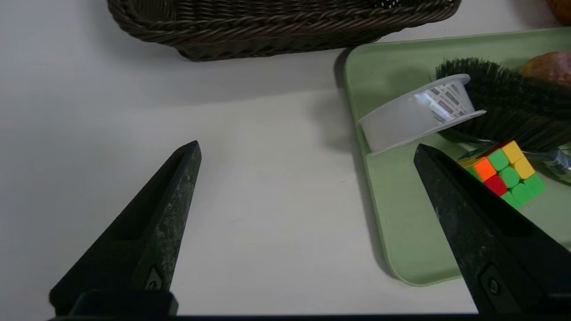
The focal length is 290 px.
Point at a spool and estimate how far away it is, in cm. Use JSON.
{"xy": [419, 117], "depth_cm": 22.7}
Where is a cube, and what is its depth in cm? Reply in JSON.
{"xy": [504, 171], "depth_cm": 26.9}
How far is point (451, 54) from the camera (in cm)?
35.5
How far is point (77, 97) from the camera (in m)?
0.29
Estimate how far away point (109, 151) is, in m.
0.28
